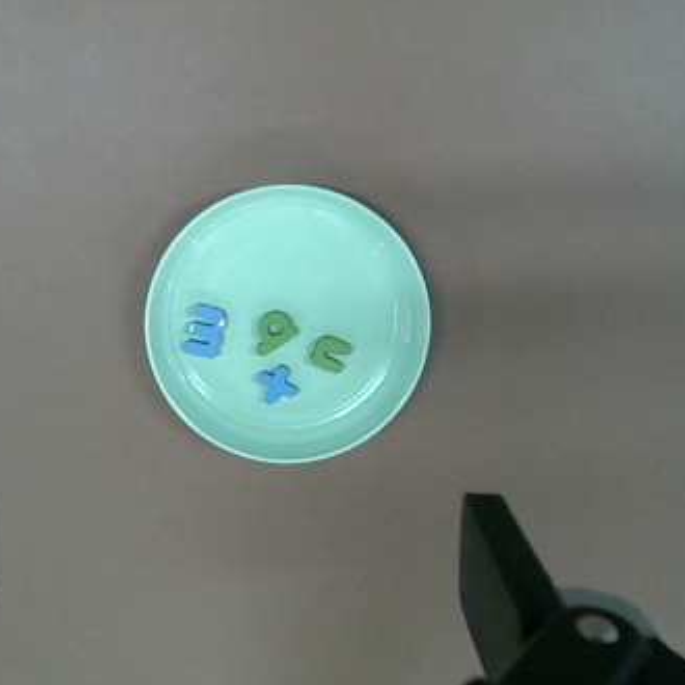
<question>width check, the green plate vs 100 mm: is it wider
Answer yes or no.</question>
<answer>Yes</answer>
<question>Could you estimate how far the green plate is from the camera? [mm]</question>
<answer>Approximately 579 mm</answer>
